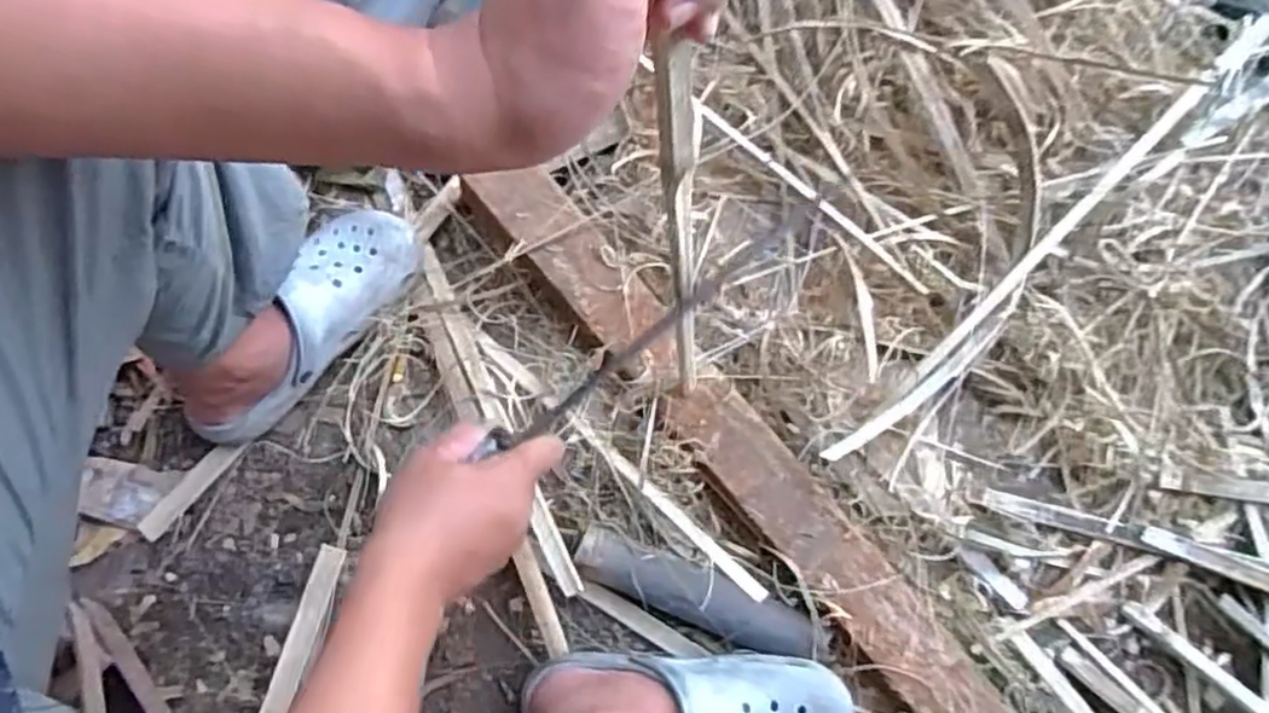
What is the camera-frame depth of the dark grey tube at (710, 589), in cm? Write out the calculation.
Edges: (576, 545), (825, 650)
Real size parallel to the image plane ≈ 23.9 cm
Size in pixels = sqrt((825 - 576)^2 + (650 - 545)^2) = 270 px
Focal length ≈ 790 px
Distance from the camera = focal length * real size / size in pixels = 790 * 23.9 / 270 = 69.9 cm
